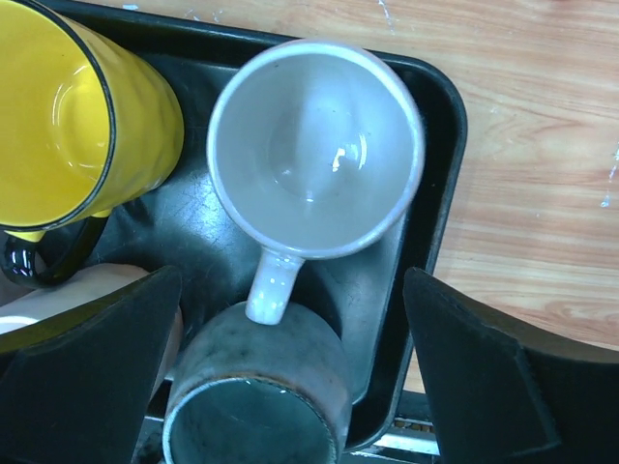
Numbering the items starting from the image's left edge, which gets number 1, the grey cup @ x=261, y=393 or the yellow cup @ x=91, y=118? the yellow cup
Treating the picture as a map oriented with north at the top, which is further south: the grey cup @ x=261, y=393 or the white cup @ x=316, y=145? the grey cup
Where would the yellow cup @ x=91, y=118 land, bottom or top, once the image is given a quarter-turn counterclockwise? bottom
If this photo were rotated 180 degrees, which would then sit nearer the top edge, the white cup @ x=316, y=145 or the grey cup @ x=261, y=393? the grey cup
